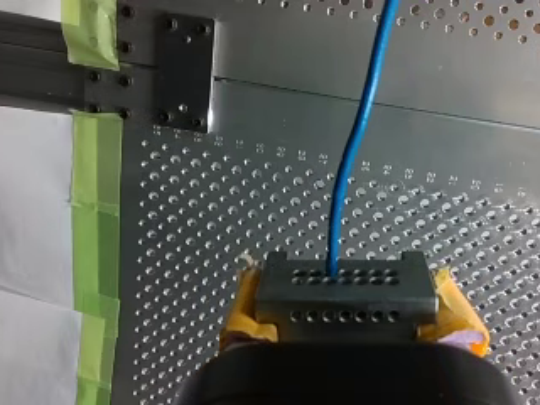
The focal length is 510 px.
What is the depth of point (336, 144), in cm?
46.1
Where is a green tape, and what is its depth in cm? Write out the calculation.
Pixel: (93, 29)
Edges: (64, 35), (115, 35)
Apparent size = 115 - 64 = 51 px
True size ≈ 4.7 cm
Depth = focal length · true size / apparent size = 510 · 4.7 / 51 = 47.0 cm
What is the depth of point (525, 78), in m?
0.425
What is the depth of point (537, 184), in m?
0.448
